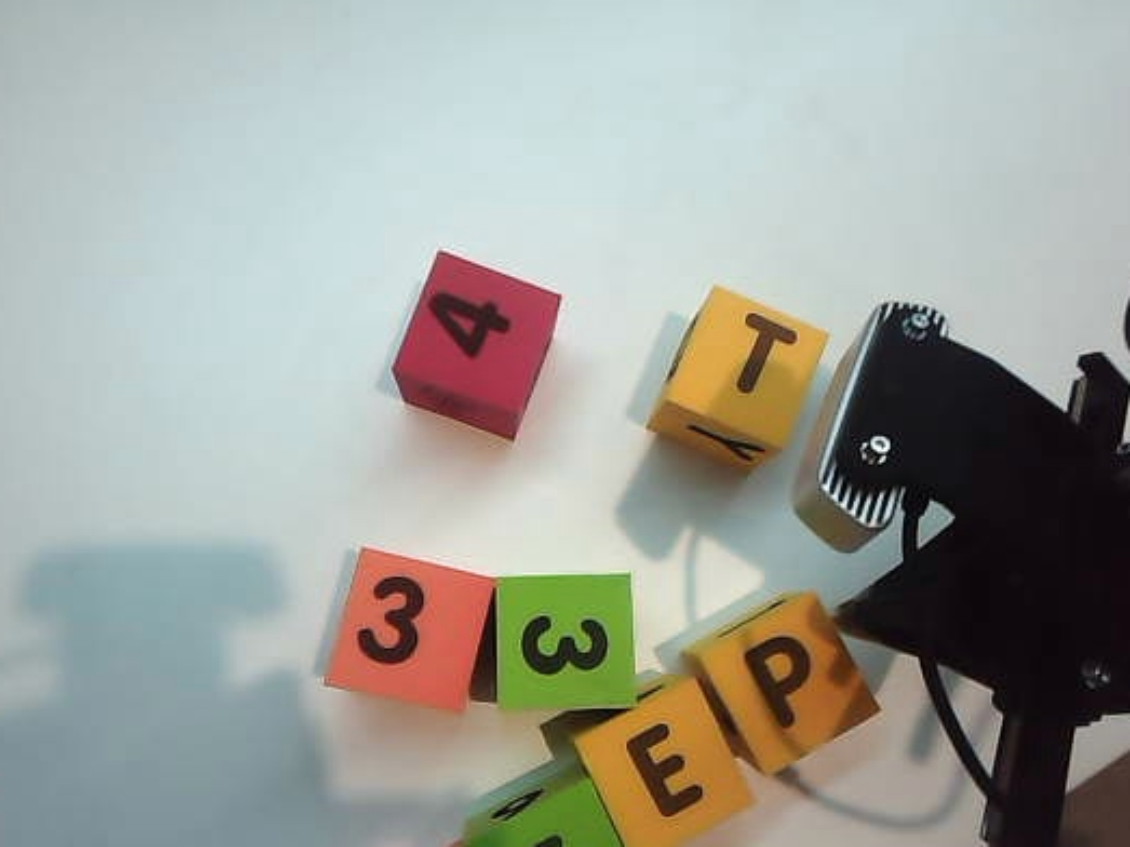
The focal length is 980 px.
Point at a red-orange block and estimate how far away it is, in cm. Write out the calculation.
Position in the image: (411, 632)
Endpoints: (394, 696), (428, 562)
Size in the image = sqrt((428 - 394)**2 + (696 - 562)**2) = 138 px
True size ~ 4.9 cm
Distance = focal length * true size / size in the image = 980 * 4.9 / 138 = 34.8 cm
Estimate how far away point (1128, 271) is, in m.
0.456
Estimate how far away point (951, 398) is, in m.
0.268
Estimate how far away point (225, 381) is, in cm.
41.1
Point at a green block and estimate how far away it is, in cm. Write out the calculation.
Position in the image: (565, 629)
Endpoints: (498, 640), (631, 640)
Size in the image = 631 - 498 = 133 px
True size ~ 4.9 cm
Distance = focal length * true size / size in the image = 980 * 4.9 / 133 = 36.1 cm
